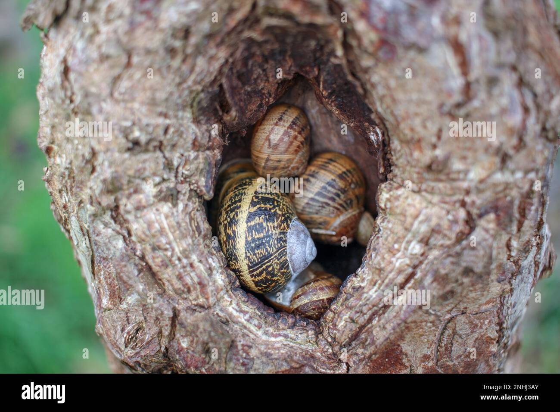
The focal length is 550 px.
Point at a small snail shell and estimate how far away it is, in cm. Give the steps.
Pixel: (262, 236)
Opposite edges: (235, 179), (285, 283)
Size in pixels = √((285 − 235)² + (283 − 179)²) = 115 px
Actual size ≈ 3.0 cm
Distance from the camera = focal length × actual size ÷ size in pixels = 550 × 3.0 ÷ 115 = 14.3 cm
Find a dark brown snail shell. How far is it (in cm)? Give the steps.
Pixel: (331, 198)
Opposite edges: (329, 242), (334, 152)
Size in pixels = √((334 − 329)² + (242 − 152)²) = 90 px
Actual size ≈ 2.6 cm
Distance from the camera = focal length × actual size ÷ size in pixels = 550 × 2.6 ÷ 90 = 15.9 cm
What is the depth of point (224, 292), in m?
0.139
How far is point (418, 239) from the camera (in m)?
0.128
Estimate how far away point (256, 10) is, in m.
0.120
